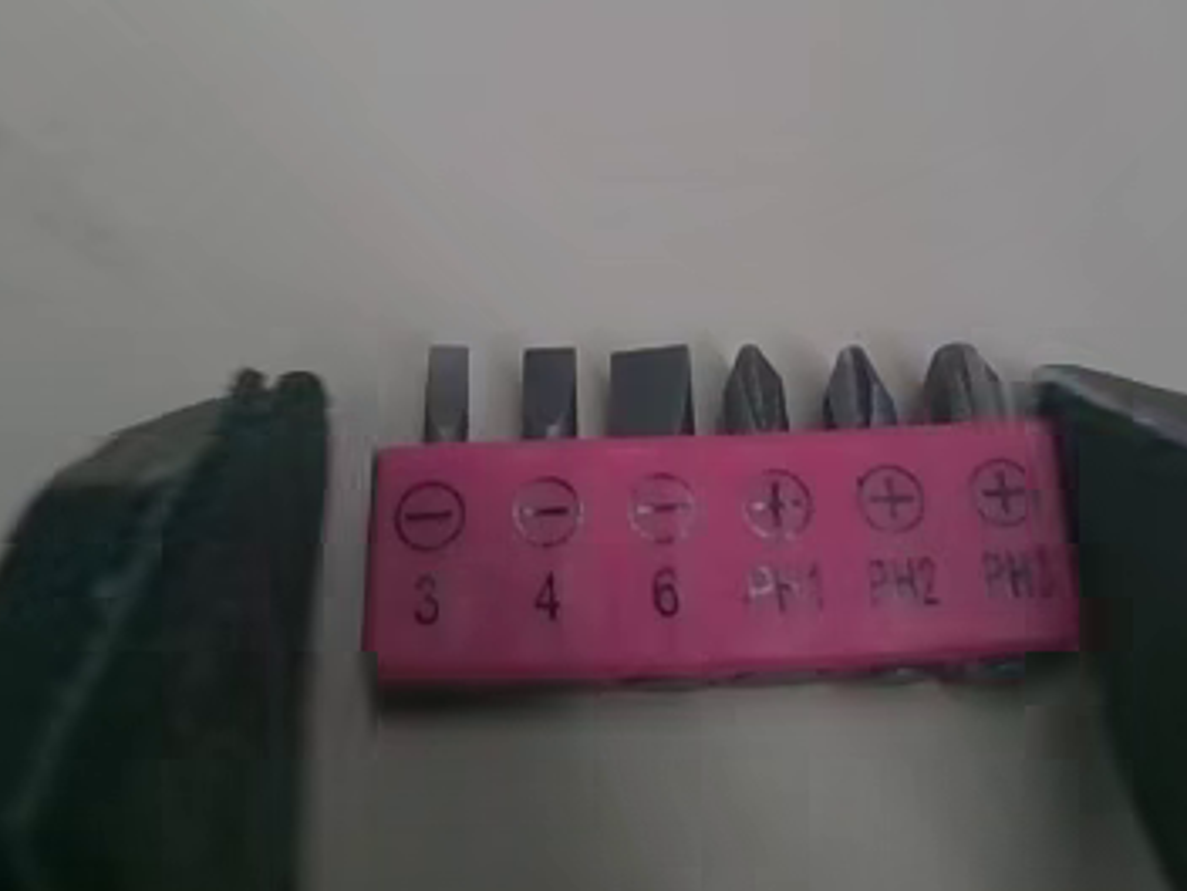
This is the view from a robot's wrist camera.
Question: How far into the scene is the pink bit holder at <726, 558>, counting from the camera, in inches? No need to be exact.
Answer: The pink bit holder at <726, 558> sits about 3 inches away.

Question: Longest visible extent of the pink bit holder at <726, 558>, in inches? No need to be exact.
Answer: Around 2 inches, longest side.

